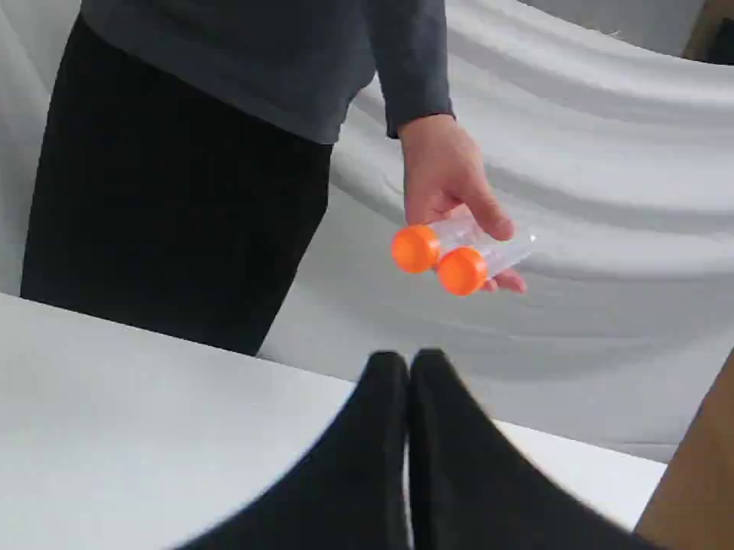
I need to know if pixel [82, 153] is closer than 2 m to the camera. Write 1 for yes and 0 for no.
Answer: 1
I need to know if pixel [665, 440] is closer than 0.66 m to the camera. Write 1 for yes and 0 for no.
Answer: 0
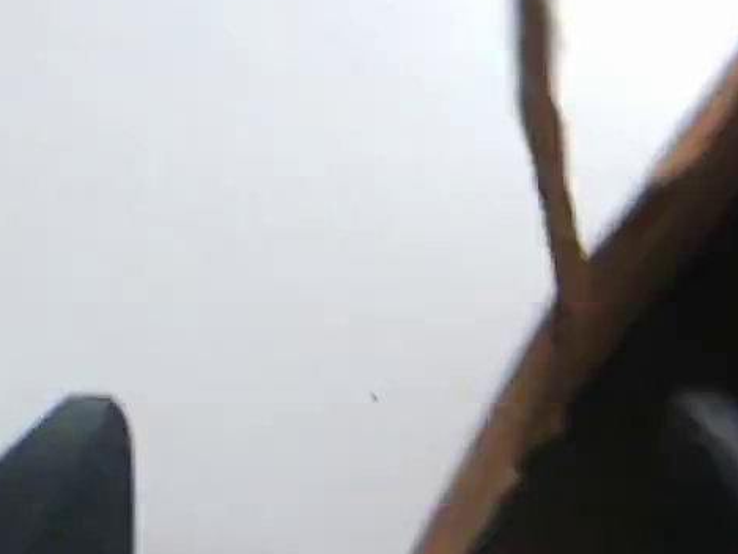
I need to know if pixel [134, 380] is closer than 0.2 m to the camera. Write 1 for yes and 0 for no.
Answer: 0
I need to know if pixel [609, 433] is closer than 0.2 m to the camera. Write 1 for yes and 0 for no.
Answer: 0
